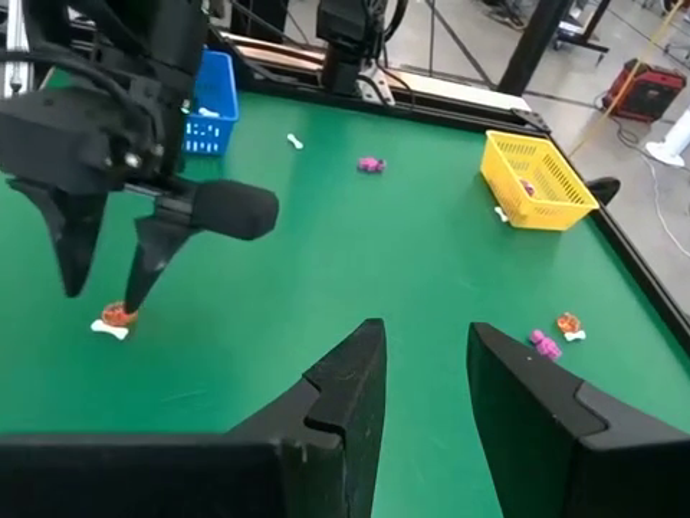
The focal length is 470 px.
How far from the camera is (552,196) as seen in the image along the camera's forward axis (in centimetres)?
63.6

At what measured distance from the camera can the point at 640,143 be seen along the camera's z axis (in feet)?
10.995

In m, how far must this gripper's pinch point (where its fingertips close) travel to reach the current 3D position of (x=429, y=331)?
0.338

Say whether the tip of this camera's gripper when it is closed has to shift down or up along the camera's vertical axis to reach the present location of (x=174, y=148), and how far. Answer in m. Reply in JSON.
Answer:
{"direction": "up", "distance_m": 0.085}

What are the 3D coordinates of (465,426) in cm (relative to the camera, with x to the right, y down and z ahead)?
(9.8, 13.6, 37.1)

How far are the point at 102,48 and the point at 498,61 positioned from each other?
3.617m

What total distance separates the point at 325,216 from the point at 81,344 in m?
0.261

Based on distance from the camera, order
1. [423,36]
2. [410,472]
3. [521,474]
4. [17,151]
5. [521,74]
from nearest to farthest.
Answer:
[521,474] < [17,151] < [410,472] < [521,74] < [423,36]

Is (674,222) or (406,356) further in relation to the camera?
(674,222)

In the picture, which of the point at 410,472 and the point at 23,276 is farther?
the point at 23,276

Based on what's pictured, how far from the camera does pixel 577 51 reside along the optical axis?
4338 millimetres

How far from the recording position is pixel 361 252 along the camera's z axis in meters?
0.491

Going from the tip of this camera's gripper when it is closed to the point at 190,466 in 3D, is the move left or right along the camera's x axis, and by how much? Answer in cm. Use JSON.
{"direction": "left", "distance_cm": 3.1}

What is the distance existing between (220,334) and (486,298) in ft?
0.897

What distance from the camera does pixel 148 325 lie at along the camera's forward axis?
14.72 inches

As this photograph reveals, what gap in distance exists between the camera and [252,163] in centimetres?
55.3

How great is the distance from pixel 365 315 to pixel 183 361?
16.0 centimetres

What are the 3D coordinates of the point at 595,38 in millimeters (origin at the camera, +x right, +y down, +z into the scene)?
(2535, -2233, 4463)

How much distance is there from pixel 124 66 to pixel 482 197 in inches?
18.49

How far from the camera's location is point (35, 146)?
245mm

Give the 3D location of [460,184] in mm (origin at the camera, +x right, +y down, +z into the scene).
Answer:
(161, -102, 634)

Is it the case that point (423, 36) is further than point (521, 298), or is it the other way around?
point (423, 36)

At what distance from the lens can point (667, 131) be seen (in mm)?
3585

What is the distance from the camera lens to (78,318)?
365mm

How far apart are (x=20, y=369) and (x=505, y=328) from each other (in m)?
0.403

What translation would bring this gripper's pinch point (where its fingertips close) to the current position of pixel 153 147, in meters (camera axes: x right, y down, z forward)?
(-0.124, -0.079, 0.154)

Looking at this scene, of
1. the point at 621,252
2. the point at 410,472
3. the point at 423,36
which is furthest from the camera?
the point at 423,36
